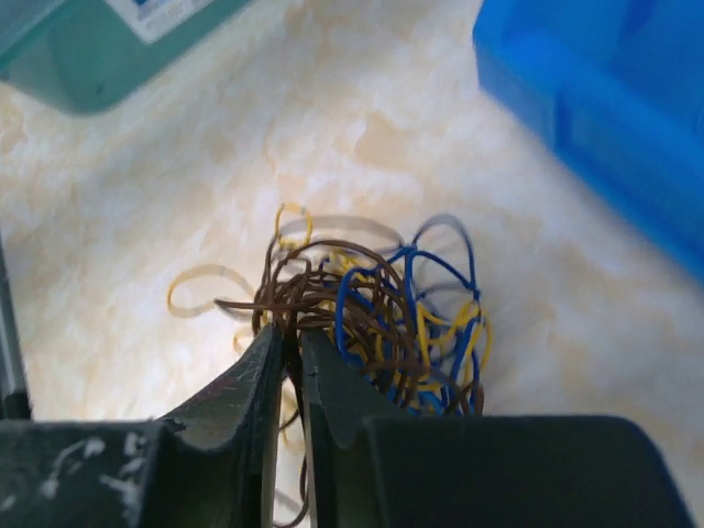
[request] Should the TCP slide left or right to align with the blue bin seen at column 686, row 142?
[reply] I'm going with right.
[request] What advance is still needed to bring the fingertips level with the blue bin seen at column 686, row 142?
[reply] Something like 27 mm.
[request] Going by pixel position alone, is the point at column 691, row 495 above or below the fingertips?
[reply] In the picture, the point at column 691, row 495 is below the fingertips.
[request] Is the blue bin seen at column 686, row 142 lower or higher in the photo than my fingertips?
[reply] In the photo, the blue bin seen at column 686, row 142 appears higher than the fingertips.
